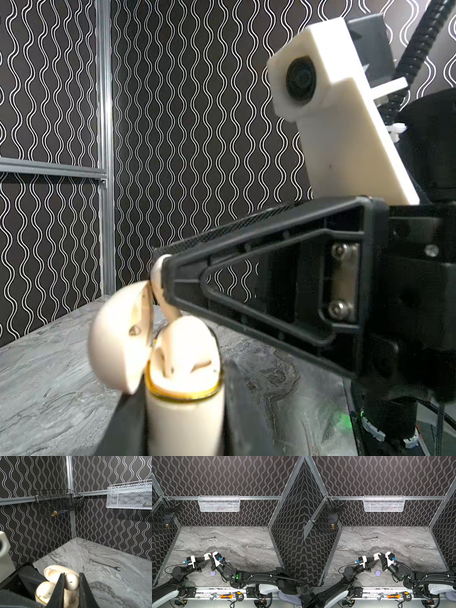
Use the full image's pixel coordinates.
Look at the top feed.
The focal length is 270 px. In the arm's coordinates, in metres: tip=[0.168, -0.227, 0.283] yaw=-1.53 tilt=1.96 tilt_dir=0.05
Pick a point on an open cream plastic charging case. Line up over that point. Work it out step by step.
Open cream plastic charging case: at (184, 441)
Spot straight below the gripper: (187, 379)
Error right in the image ≈ -0.001 m
Error up in the image ≈ -0.029 m
Image right, in the arm's axes = (cos(yaw), sin(yaw)) = (cos(-1.53), sin(-1.53)) = (0.041, -0.999)
Image up, in the arm's axes = (-sin(yaw), cos(yaw)) = (0.999, 0.041)
Move = error right × image right + error up × image up = -0.001 × (0.041, -0.999) + (-0.029) × (0.999, 0.041) = (-0.029, 0.000) m
Goal = tip + move = (0.168, -0.227) + (-0.029, 0.000) = (0.139, -0.227) m
Length of the move = √((-0.029)² + 0.000²) = 0.029 m
Already lined up (within 0.02 m)? 0.029 ≥ 0.02, so no
